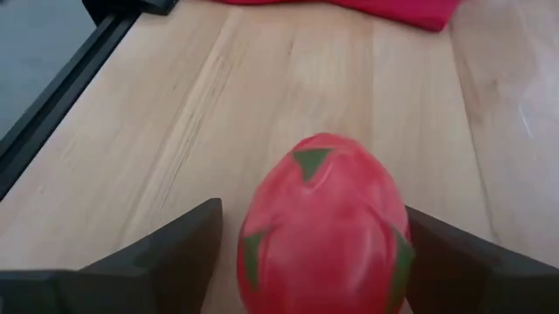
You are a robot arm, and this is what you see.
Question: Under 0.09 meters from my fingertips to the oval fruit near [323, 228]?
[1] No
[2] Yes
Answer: 2

